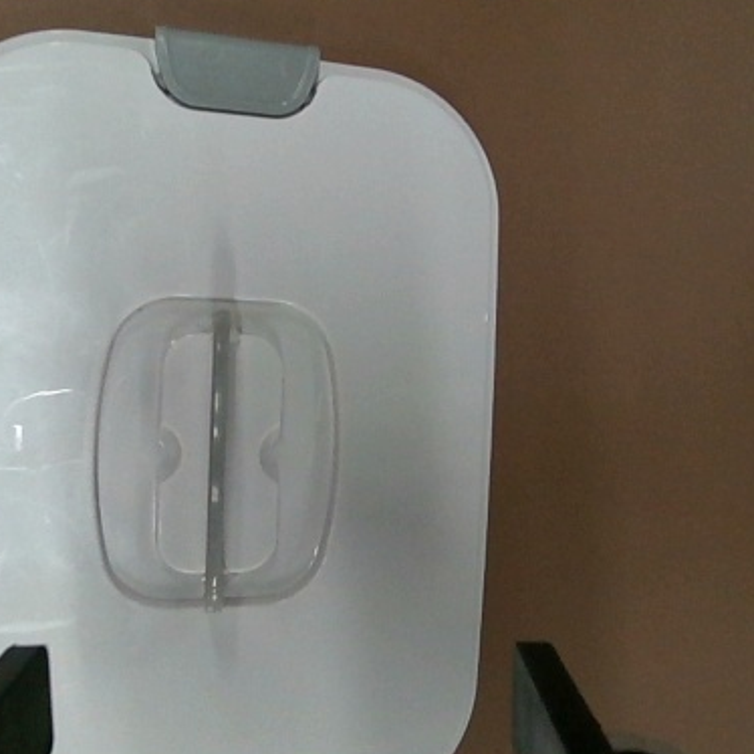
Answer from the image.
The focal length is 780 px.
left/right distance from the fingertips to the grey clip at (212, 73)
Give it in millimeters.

37 mm to the left

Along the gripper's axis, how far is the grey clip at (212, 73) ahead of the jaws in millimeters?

Roughly 154 mm

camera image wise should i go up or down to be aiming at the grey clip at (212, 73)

Up

